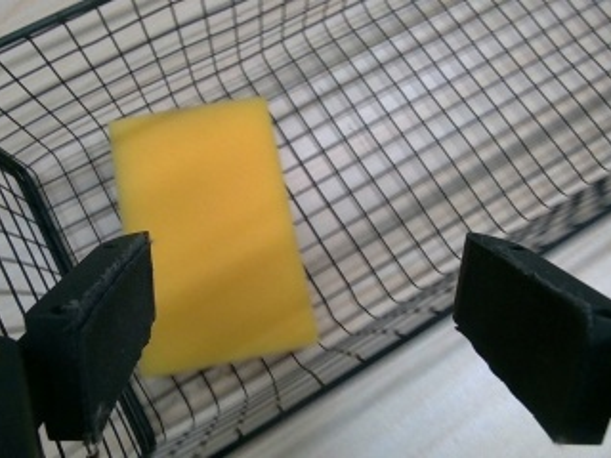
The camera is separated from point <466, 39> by 234 mm.
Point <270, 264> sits 163 mm from the camera.
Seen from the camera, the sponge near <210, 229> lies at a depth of 163 mm.
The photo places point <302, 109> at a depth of 216 mm.
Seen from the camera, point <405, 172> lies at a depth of 214 mm.
